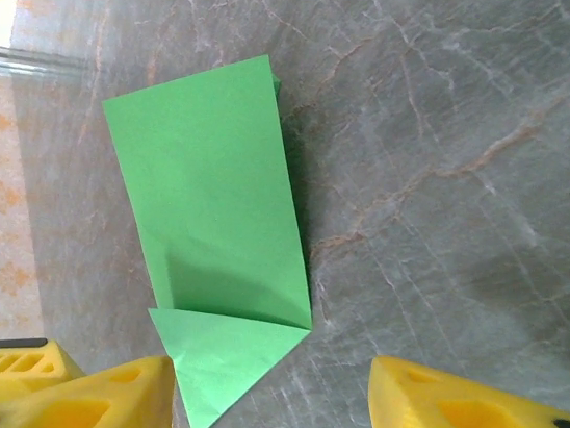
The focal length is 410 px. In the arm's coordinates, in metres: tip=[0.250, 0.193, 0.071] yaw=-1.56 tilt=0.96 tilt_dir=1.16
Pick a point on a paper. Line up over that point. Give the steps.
Paper: at (197, 137)
Where the gripper would land: (416, 322)
Gap right in the picture ≈ -0.078 m
Gap up in the picture ≈ 0.062 m
Picture right, in the arm's axes = (cos(yaw), sin(yaw)) = (cos(-1.56), sin(-1.56)) = (0.011, -1.000)
Picture up, in the arm's axes = (-sin(yaw), cos(yaw)) = (1.000, 0.011)
Move = gap right × picture right + gap up × picture up = -0.078 × (0.011, -1.000) + 0.062 × (1.000, 0.011) = (0.061, 0.079) m
Target = tip + move = (0.250, 0.193) + (0.061, 0.079) = (0.311, 0.272) m
Distance to move = √(0.061² + 0.079²) = 0.100 m
Lined up already (within 0.02 m)? 0.100 ≥ 0.02, so no
